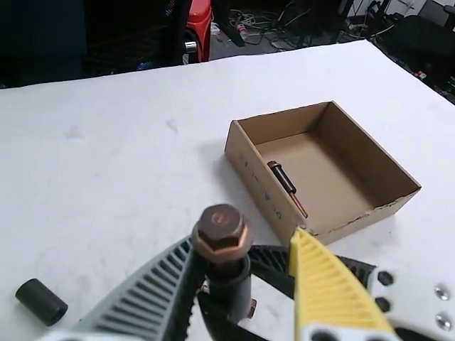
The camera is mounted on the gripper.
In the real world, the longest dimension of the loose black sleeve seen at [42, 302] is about 4 centimetres.
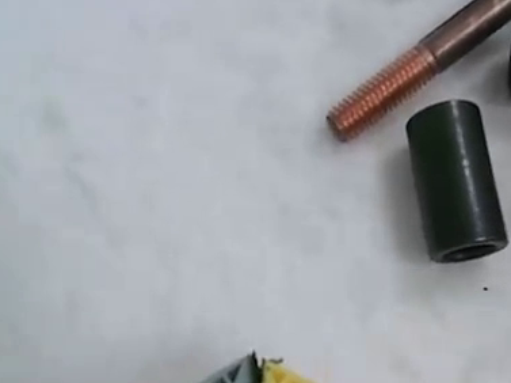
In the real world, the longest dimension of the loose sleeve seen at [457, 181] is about 4 centimetres.
